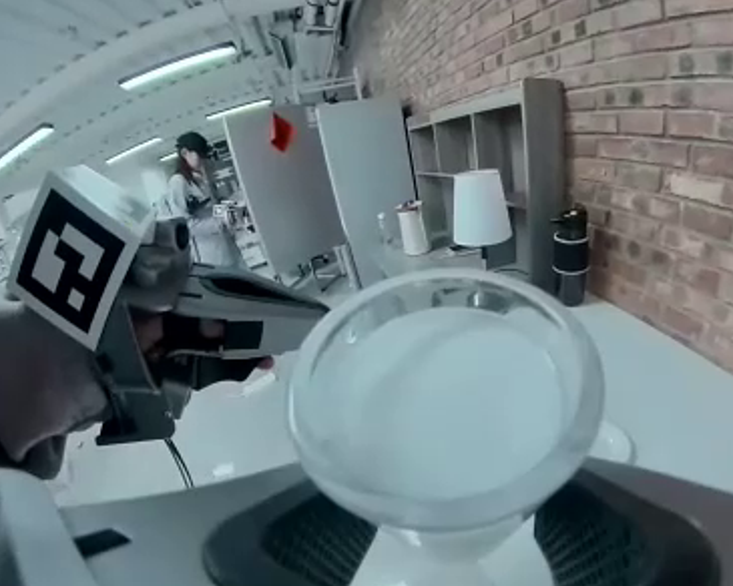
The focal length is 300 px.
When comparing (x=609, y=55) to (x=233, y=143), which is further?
(x=233, y=143)

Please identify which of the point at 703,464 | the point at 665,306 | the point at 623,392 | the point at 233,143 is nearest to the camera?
the point at 703,464

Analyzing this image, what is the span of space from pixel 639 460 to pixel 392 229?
4.173ft

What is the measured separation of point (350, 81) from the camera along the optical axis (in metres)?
2.568

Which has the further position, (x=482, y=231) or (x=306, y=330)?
(x=482, y=231)

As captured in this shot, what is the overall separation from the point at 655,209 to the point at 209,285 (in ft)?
2.421

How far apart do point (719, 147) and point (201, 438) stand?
1.194 meters

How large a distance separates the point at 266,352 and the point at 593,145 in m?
0.786

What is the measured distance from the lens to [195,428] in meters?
0.703

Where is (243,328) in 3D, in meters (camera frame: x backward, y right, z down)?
(-0.185, -0.073, 0.020)

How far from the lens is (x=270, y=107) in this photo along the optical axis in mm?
1419

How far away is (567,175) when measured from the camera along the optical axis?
2.191ft

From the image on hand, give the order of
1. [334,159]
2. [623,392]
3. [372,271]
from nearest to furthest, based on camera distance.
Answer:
[623,392] < [334,159] < [372,271]

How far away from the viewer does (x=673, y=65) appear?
29.1 cm

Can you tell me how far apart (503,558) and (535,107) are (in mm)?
882

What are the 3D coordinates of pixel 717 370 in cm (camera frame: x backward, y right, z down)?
(-32.8, 67.0, 14.9)

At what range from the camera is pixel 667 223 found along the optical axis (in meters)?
0.411

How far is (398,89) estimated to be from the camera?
1770 millimetres

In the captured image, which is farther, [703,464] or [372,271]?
[372,271]

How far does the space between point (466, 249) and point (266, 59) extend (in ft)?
14.027

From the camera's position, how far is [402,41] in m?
1.471

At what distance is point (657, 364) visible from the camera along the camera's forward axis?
1.353 feet

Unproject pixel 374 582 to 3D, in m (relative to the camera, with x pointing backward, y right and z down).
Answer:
(-0.315, -0.016, 0.382)
